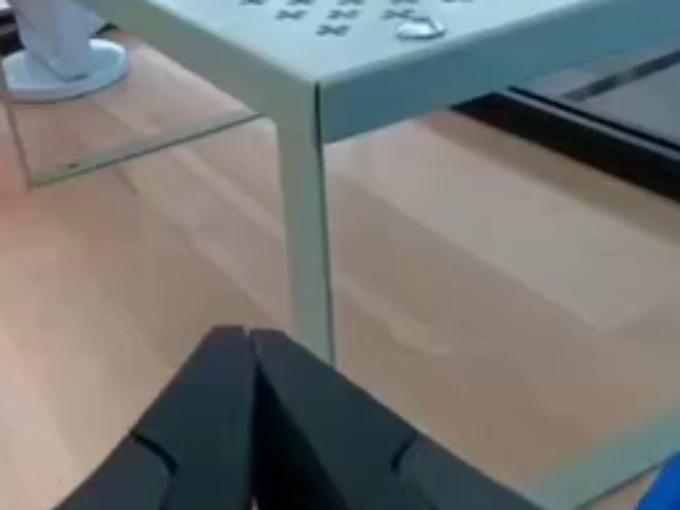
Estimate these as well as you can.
Prompt: How far apart, point to point, are point 642,266 and point 425,357 (inches)?
Response: around 4.2 inches

Prompt: Depth estimate for point 16,500, please. (in inches)
Response: around 10.1 inches

Prompt: How far does the camera sit from point 425,357 (inches)?
Response: around 12.6 inches

Prompt: what depth is point 128,154 at
(in inches)
Response: around 18.6 inches

Prompt: Estimate how far point 128,154 lies from point 16,500 in the physical scene. (in inches)
Response: around 10.1 inches

